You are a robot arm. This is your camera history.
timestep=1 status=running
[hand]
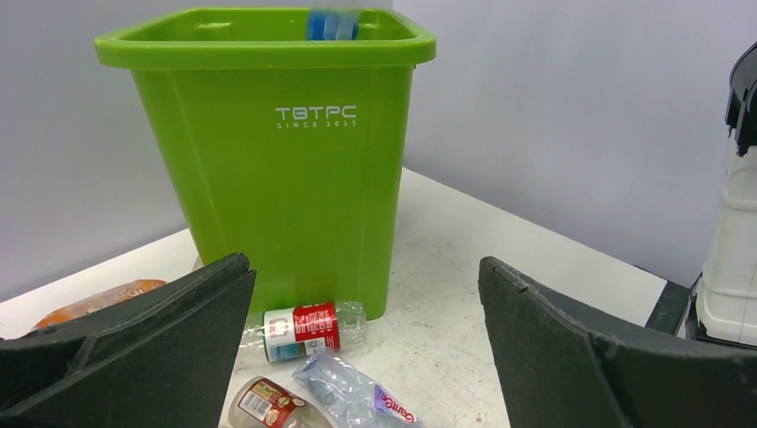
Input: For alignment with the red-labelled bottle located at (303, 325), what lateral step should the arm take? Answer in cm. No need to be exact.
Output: left 8 cm
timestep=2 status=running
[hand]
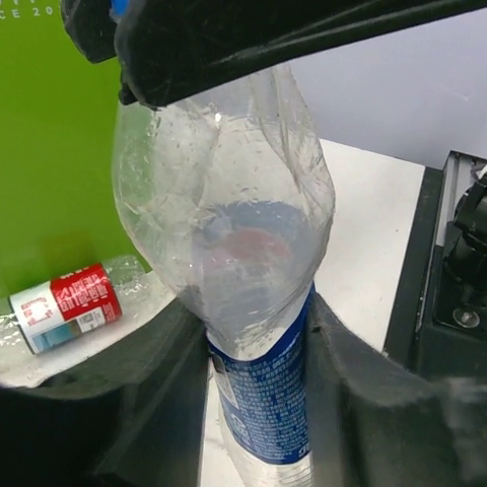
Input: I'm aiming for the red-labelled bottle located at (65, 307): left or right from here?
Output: left
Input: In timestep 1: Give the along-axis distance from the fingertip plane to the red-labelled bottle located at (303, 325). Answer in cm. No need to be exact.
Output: 12 cm
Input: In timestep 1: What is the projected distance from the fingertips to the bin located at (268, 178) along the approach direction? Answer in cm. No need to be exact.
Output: 20 cm
